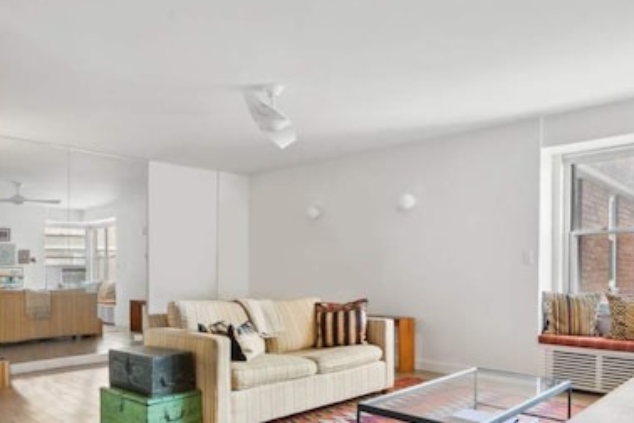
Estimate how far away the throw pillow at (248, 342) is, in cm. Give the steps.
Edge pixels: (233, 324), (249, 361)
True size ≈ 26.7 cm
Size in the image = √((249 - 233)² + (361 - 324)²) = 40 px
Focal length ≈ 510 px
Distance = focal length × true size / size in the image = 510 × 26.7 / 40 = 340.4 cm
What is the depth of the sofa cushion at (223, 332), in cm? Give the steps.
Edge pixels: (200, 323), (244, 361)
True size ≈ 38.8 cm
Size in the image = √((244 - 200)² + (361 - 323)²) = 58 px
Distance = focal length × true size / size in the image = 510 × 38.8 / 58 = 341.2 cm
